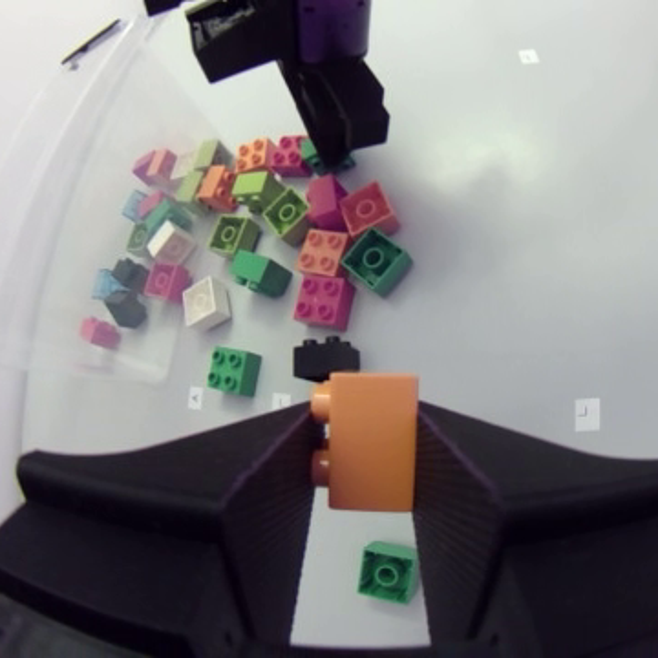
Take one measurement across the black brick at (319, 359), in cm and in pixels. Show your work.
Actual size ~ 4.0 cm
Opposite edges: (293, 359), (359, 359)
Apparent size = 359 - 293 = 66 px
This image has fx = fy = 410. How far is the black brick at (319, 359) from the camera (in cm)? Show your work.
Distance = focal length * actual size / apparent size = 410 * 4.0 / 66 = 24.8 cm
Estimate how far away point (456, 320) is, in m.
0.25
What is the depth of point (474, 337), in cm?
24.3
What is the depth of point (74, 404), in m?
0.38
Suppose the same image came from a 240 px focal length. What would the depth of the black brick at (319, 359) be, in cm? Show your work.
Distance = focal length * actual size / apparent size = 240 * 4.0 / 66 = 14.5 cm
